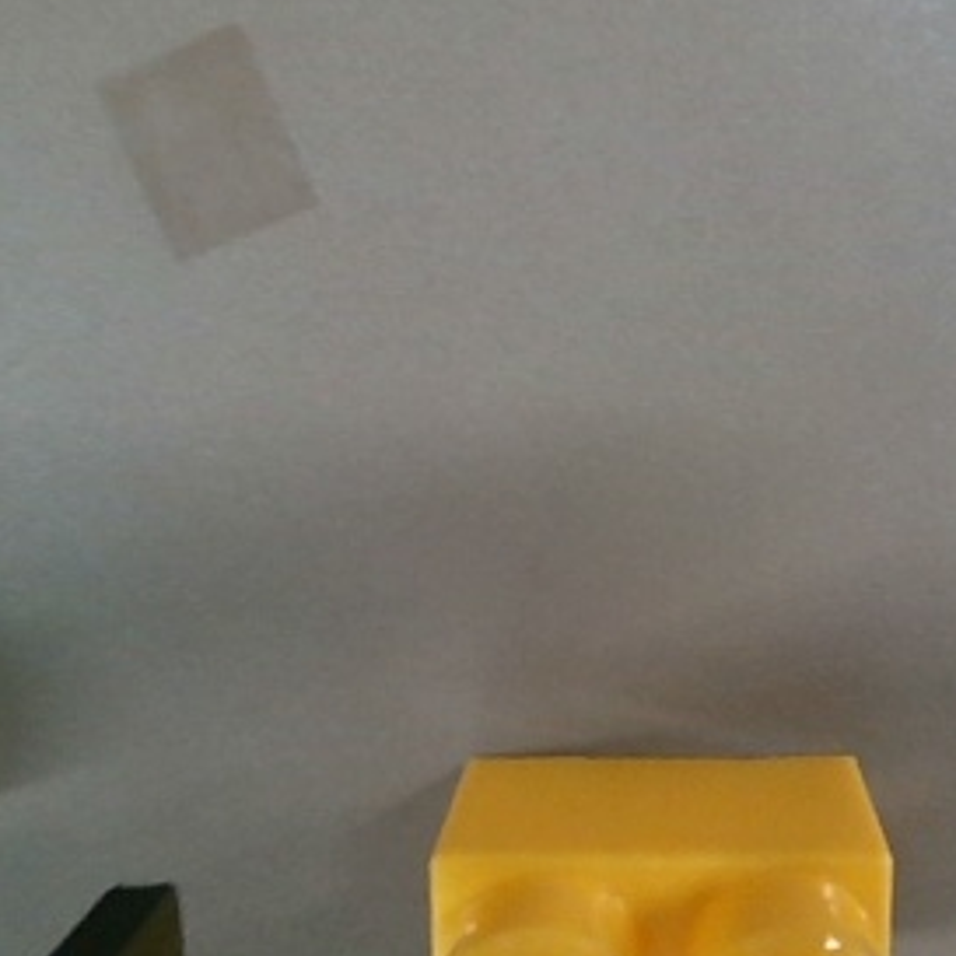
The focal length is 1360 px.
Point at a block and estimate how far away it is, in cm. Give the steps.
Position in the image: (639, 912)
Opposite edges: (432, 943), (887, 943)
Size in pixels = 887 - 432 = 455 px
Physical size ~ 6.0 cm
Depth = focal length * physical size / size in pixels = 1360 * 6.0 / 455 = 17.9 cm
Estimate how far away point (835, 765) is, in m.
0.21
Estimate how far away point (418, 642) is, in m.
0.21
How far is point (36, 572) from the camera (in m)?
0.21
